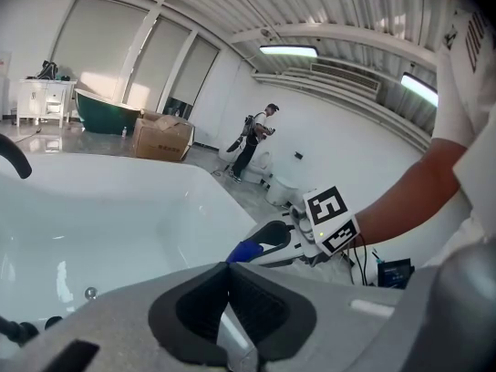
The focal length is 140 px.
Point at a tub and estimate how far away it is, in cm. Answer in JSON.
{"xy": [118, 211], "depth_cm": 68.3}
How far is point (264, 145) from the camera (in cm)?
357.7
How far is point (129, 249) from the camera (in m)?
0.712
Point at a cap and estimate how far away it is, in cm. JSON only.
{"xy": [243, 252], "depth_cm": 23.1}
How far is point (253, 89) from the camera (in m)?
3.605
